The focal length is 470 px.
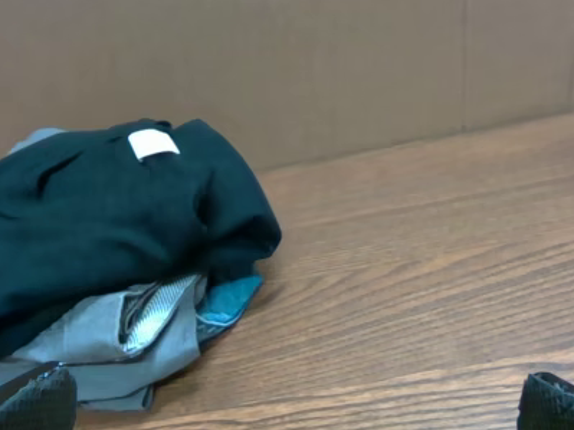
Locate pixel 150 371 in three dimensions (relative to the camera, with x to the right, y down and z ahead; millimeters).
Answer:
(-85, 97, 290)

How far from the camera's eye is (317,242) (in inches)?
17.62

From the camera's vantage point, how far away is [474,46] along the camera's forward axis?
0.56 meters

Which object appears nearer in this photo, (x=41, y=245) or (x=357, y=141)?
(x=41, y=245)

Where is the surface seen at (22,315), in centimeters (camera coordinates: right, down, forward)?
(-15.1, 5.8, 26.9)

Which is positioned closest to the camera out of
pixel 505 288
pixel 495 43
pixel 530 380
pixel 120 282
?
pixel 530 380

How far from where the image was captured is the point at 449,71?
57.2 centimetres

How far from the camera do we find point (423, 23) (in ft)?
1.78

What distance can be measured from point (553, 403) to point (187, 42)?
0.53 m

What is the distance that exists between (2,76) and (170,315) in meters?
0.41

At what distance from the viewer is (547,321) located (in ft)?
1.01

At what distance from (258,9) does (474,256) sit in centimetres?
35.2

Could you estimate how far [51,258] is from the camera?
0.28 meters

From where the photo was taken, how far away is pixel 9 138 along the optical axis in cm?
58.1

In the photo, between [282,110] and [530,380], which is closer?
[530,380]

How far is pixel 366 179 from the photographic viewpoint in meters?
0.55

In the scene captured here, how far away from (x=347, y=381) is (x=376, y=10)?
418 mm

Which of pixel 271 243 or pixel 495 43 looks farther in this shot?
pixel 495 43

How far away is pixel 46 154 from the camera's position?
38.1 centimetres

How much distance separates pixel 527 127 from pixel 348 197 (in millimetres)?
268

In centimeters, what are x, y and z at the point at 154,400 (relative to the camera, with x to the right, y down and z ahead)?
(-8.9, 12.5, 31.4)

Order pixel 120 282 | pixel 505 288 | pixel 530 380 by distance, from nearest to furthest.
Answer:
pixel 530 380
pixel 120 282
pixel 505 288

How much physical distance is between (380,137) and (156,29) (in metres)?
0.30
